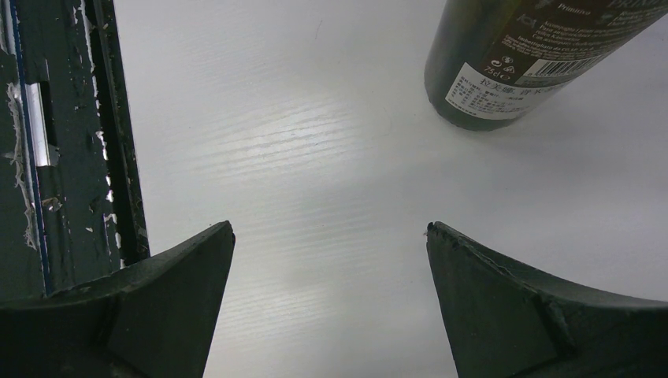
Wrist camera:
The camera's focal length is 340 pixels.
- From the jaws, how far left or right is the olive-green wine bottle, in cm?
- 7.0 cm to the right
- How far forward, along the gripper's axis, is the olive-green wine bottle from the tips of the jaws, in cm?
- 3.9 cm
